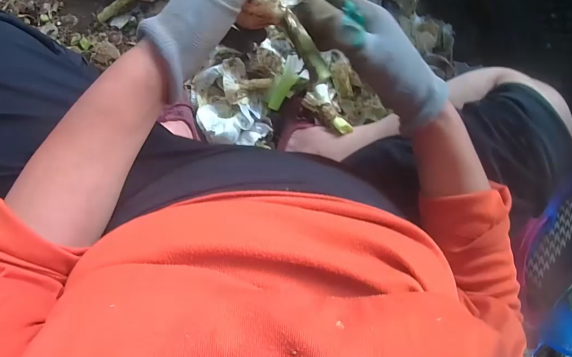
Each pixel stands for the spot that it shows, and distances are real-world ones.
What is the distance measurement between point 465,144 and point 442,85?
49 mm

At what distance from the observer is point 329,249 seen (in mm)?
180

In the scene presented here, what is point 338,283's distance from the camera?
0.525ft

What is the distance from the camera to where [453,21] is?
2.245ft

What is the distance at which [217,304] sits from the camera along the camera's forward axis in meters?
0.130

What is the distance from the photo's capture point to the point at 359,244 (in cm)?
19.0

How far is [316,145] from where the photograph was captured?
49.0cm

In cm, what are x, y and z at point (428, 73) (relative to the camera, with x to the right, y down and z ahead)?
(11.6, -8.3, 24.5)

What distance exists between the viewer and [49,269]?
18.6cm

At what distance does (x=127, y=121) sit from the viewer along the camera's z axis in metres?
0.215

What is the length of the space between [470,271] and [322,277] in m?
0.174

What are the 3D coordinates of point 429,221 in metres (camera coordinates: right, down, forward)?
(0.126, 0.033, 0.276)

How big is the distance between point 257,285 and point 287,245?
1.38 inches

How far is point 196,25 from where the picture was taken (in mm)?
210

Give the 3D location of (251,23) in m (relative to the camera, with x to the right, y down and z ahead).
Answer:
(-0.022, -0.128, 0.259)
